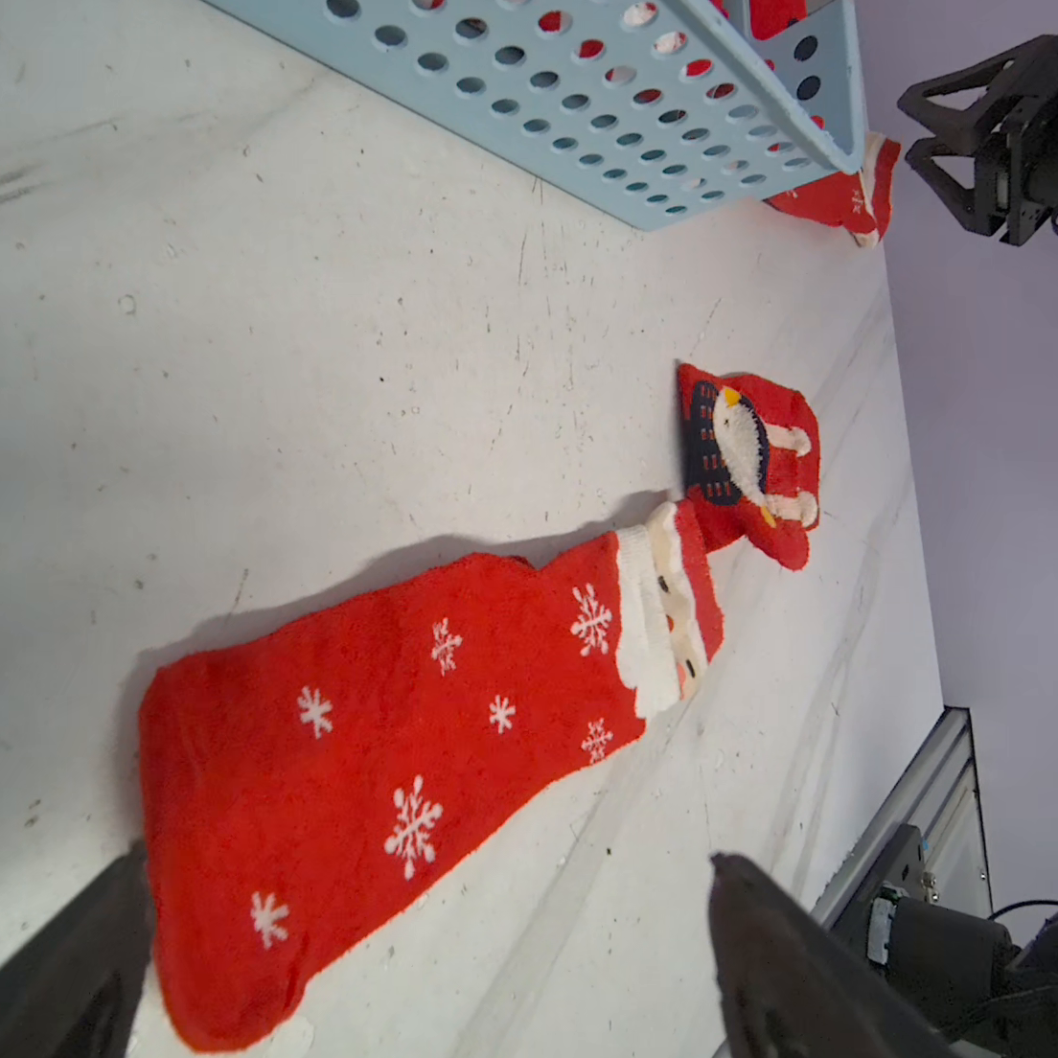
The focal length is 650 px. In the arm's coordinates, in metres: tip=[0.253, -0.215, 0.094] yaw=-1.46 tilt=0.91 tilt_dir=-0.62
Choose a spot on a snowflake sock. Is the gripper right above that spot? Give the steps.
Snowflake sock: at (350, 744)
Going straight down, the gripper lands at: (247, 804)
Gap right in the image ≈ 0.028 m
Gap up in the image ≈ 0.009 m
Image right, in the arm's axes = (cos(yaw), sin(yaw)) = (cos(-1.46), sin(-1.46)) = (0.111, -0.994)
Image up, in the arm's axes = (-sin(yaw), cos(yaw)) = (0.994, 0.111)
Move = gap right × image right + gap up × image up = 0.028 × (0.111, -0.994) + 0.009 × (0.994, 0.111) = (0.012, -0.027) m
Target = tip + move = (0.253, -0.215) + (0.012, -0.027) = (0.265, -0.242) m
Length of the move = √(0.012² + (-0.027)²) = 0.030 m
Lined up (within 0.02 m)? 0.030 ≥ 0.02, so no
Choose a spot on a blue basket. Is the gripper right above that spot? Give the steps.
Blue basket: at (656, 113)
Going straight down, the gripper lands at: (247, 804)
Gap right in the image ≈ 0.101 m
Gap up in the image ≈ 0.186 m
Image right, in the arm's axes = (cos(yaw), sin(yaw)) = (cos(-1.46), sin(-1.46)) = (0.111, -0.994)
Image up, in the arm's axes = (-sin(yaw), cos(yaw)) = (0.994, 0.111)
Move = gap right × image right + gap up × image up = 0.101 × (0.111, -0.994) + 0.186 × (0.994, 0.111) = (0.196, -0.080) m
Target = tip + move = (0.253, -0.215) + (0.196, -0.080) = (0.449, -0.295) m
Length of the move = √(0.196² + (-0.080)²) = 0.212 m
Lined up (within 0.02 m)? 0.212 ≥ 0.02, so no
